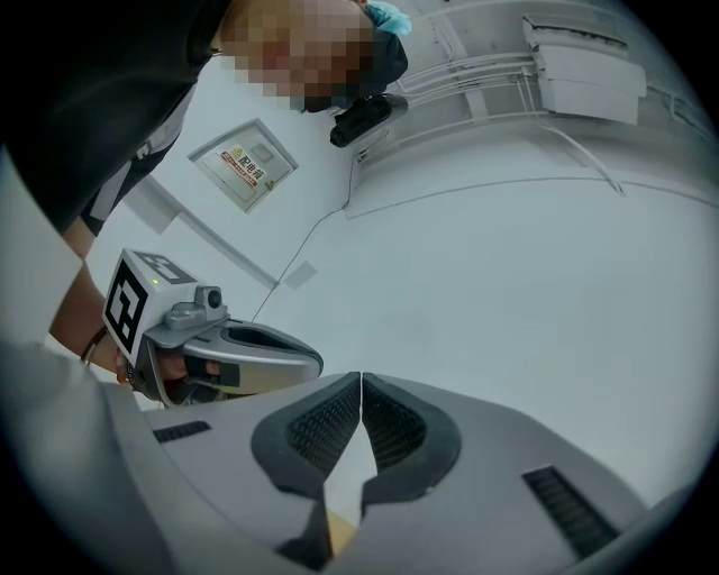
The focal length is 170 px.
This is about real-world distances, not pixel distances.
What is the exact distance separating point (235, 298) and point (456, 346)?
0.970m

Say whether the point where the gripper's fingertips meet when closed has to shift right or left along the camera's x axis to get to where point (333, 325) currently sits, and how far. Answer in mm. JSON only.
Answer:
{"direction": "left", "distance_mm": 115}

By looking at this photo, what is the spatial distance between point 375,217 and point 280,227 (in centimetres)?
57.3

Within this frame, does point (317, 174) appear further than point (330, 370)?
Yes

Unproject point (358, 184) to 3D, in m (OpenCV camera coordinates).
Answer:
(-0.037, -0.961, 1.453)

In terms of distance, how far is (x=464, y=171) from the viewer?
80.3 centimetres

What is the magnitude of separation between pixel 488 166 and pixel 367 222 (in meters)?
0.803

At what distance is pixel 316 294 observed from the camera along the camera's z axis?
0.858 metres

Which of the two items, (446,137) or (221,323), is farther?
(446,137)

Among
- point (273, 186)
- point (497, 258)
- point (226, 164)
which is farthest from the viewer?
point (273, 186)

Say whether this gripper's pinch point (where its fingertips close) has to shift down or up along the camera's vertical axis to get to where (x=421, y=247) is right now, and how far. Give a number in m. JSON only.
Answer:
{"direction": "up", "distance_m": 0.215}

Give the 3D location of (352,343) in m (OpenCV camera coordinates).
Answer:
(-0.038, 0.201, 0.587)

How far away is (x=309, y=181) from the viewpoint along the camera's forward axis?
3.512 ft

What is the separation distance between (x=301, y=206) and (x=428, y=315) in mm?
1010

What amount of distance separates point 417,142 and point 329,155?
80.2cm

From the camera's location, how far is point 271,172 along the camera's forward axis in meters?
0.872

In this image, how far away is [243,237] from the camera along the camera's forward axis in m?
0.758

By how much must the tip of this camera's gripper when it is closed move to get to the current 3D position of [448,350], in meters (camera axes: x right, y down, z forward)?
(0.240, 0.121, 0.309)

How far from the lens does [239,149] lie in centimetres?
70.6

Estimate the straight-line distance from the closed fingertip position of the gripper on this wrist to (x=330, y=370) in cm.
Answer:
52.9

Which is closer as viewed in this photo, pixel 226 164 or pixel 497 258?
pixel 497 258

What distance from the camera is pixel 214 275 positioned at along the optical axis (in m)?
0.670

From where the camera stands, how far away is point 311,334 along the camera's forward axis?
71.5 cm

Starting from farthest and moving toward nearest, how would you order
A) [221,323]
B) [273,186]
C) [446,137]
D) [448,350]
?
[446,137] > [273,186] > [448,350] > [221,323]

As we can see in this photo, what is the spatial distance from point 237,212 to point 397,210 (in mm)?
874

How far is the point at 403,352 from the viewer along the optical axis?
1.571 feet

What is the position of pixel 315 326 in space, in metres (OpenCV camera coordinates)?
(-0.214, 0.177, 0.733)
